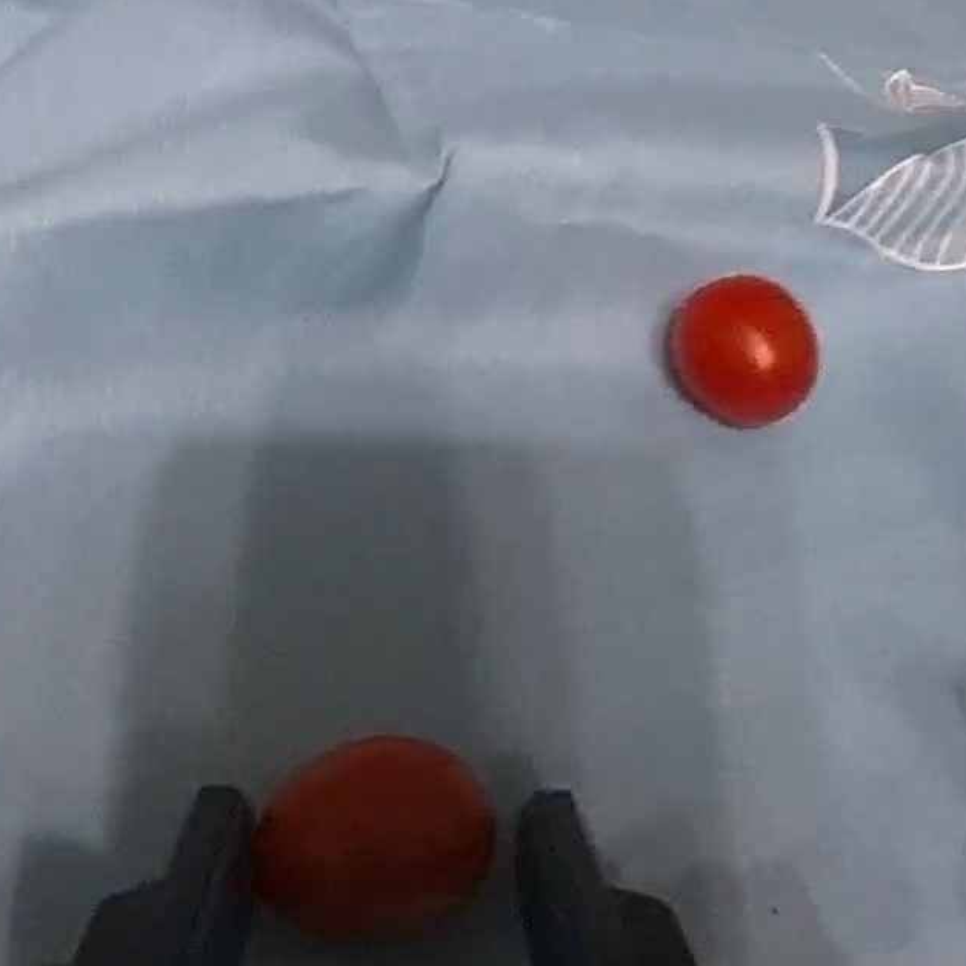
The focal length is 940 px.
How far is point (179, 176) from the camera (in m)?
0.143
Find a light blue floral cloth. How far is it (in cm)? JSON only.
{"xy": [43, 336], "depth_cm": 14.6}
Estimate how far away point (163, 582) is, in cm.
14.2
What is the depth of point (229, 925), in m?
0.099
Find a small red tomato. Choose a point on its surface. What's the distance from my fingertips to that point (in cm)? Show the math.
Where the fingertips would meet: at (399, 826), depth ~ 13.1 cm
Small red tomato: at (377, 836), depth ~ 10.8 cm
Ahead = object depth - fingertip depth = 10.8 - 13.1 = -2.3 cm
Right of the fingertips ~ -0.3 cm
Down from the fingertips ~ -0.5 cm
Total distance = sqrt(ahead**2 + right**2 + down**2) = sqrt((-2.3)**2 + (-0.3)**2 + (-0.5)**2) = 2.4 cm
